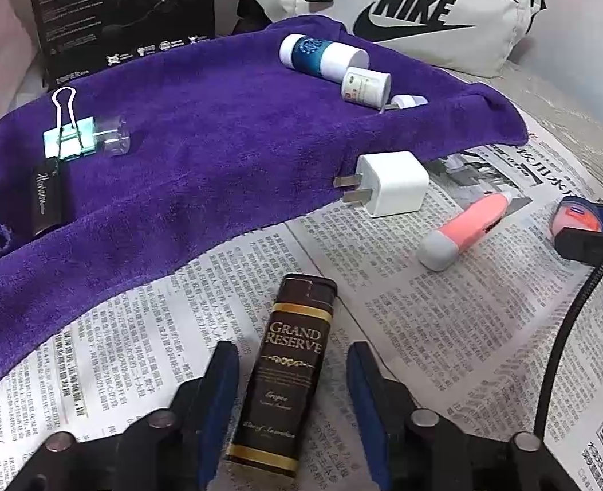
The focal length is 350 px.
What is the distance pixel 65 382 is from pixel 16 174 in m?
0.15

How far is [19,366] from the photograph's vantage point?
111mm

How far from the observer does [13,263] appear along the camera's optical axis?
104 millimetres

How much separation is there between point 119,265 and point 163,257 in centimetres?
2.0

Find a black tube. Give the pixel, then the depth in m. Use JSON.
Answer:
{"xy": [44, 195], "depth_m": 0.163}

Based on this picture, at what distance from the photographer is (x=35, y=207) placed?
0.513 feet

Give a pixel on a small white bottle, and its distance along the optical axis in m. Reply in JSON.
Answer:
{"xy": [364, 86], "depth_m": 0.237}

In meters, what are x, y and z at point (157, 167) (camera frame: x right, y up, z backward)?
(-0.085, 0.047, -0.195)

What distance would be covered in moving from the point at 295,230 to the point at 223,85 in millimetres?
182

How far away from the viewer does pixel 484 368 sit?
12.0 centimetres

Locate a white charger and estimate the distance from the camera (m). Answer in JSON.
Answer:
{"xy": [393, 183], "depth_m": 0.162}

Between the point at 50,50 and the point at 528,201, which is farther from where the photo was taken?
the point at 50,50

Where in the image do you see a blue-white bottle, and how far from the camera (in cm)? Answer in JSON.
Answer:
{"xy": [321, 54], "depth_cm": 26.7}

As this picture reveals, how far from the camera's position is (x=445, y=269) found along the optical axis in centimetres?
15.5

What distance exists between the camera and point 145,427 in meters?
0.07

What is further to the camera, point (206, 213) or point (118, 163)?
point (118, 163)

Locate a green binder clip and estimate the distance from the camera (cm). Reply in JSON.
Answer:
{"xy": [69, 140], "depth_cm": 20.0}

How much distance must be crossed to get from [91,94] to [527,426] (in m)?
0.35

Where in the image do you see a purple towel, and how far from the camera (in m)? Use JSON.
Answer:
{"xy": [207, 152], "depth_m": 0.205}

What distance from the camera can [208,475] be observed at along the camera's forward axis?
65mm

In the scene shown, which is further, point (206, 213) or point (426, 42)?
point (426, 42)

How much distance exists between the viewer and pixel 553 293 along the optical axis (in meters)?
0.15

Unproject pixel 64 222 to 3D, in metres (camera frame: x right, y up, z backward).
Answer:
(-0.125, 0.014, -0.155)
